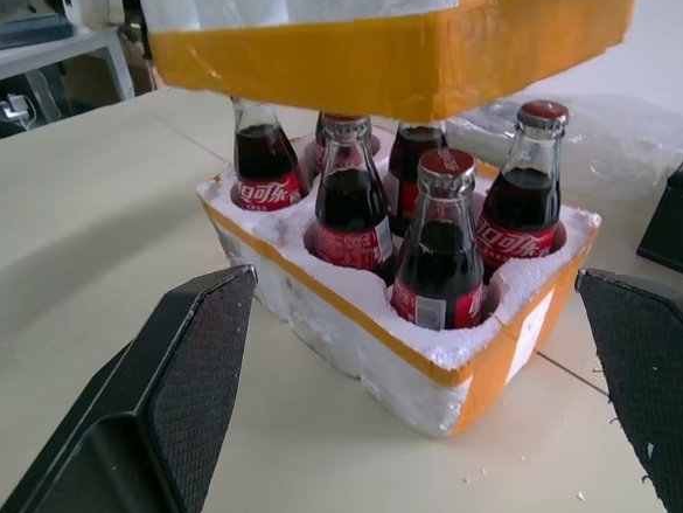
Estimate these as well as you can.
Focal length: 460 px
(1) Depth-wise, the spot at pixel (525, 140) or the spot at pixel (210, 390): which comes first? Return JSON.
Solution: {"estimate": "spot at pixel (210, 390)"}
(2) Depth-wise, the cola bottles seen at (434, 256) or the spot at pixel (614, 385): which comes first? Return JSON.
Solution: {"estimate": "spot at pixel (614, 385)"}
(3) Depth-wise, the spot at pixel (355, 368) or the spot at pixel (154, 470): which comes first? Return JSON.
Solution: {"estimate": "spot at pixel (154, 470)"}
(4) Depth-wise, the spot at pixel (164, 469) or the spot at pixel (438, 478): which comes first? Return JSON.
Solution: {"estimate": "spot at pixel (164, 469)"}
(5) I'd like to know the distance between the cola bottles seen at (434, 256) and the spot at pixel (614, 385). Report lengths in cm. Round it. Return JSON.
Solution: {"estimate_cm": 15}
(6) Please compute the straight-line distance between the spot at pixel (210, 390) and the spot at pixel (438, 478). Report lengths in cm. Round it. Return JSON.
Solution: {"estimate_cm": 25}
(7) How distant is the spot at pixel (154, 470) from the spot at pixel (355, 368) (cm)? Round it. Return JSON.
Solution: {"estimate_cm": 26}
